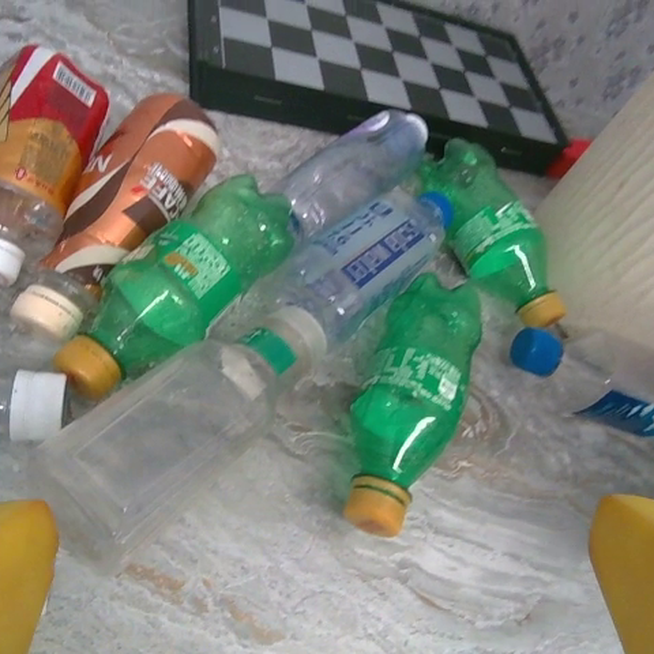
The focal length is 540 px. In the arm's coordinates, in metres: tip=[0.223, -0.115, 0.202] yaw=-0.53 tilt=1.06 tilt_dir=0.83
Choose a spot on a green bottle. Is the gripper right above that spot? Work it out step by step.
Green bottle: at (417, 395)
Going straight down, the gripper lands at: (176, 618)
Gap right in the picture ≈ 0.102 m
Gap up in the picture ≈ 0.101 m
Picture right, in the arm's axes = (cos(yaw), sin(yaw)) = (cos(-0.53), sin(-0.53)) = (0.863, -0.506)
Picture up, in the arm's axes = (-sin(yaw), cos(yaw)) = (0.506, 0.863)
Move = gap right * picture right + gap up * picture up = 0.102 * (0.863, -0.506) + 0.101 * (0.506, 0.863) = (0.139, 0.036) m
Goal = tip + move = (0.223, -0.115) + (0.139, 0.036) = (0.362, -0.079) m
Distance to move = sqrt(0.139^2 + 0.036^2) = 0.144 m
Lined up (within 0.02 m)? 0.144 >= 0.02, so no
